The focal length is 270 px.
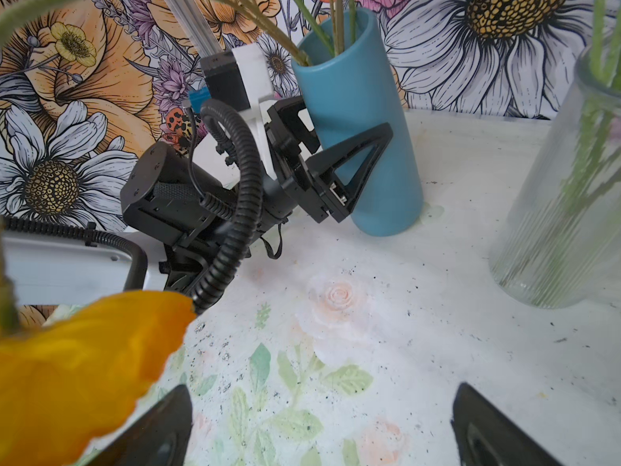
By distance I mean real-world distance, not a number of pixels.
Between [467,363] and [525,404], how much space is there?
51 millimetres

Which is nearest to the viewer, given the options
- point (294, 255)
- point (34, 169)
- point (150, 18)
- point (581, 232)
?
point (581, 232)

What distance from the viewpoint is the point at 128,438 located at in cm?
6.9

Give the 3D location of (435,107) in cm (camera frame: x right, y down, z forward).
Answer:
(21.8, -20.1, 46.1)

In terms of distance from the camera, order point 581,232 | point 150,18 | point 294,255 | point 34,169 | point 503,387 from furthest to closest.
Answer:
point 150,18 > point 34,169 > point 294,255 > point 503,387 > point 581,232

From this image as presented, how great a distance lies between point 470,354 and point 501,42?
0.361m

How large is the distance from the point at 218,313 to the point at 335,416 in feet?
0.715

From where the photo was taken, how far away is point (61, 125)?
1.787 ft

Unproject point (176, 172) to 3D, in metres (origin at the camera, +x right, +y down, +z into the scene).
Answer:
(-0.109, -0.045, 0.225)

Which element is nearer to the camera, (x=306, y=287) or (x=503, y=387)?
(x=503, y=387)

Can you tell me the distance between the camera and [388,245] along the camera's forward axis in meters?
0.345

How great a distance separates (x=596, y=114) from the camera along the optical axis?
134 millimetres

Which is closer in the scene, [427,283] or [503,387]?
[503,387]

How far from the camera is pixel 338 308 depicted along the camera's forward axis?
12.93 inches

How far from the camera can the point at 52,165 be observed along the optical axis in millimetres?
550

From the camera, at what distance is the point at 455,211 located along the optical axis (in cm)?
33.5

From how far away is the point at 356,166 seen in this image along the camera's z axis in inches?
10.19

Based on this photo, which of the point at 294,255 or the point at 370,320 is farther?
the point at 294,255

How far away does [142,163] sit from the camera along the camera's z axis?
24.1 centimetres

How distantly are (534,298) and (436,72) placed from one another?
341 mm

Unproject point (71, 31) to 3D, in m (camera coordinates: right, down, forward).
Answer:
(-0.431, -0.341, 0.522)

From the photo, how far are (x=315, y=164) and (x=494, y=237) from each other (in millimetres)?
232

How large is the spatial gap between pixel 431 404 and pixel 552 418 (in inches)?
3.76
